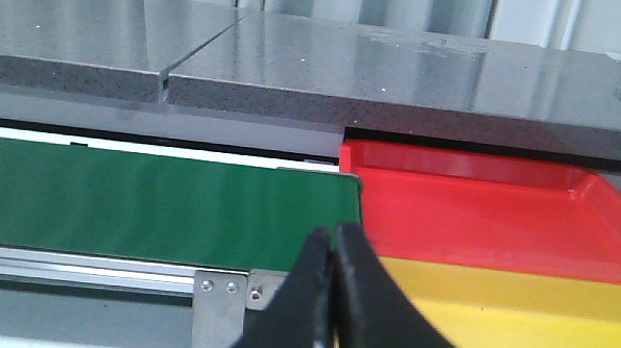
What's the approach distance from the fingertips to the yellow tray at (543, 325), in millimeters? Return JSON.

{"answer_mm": 231}

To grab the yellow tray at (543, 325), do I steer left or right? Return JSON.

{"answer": "right"}

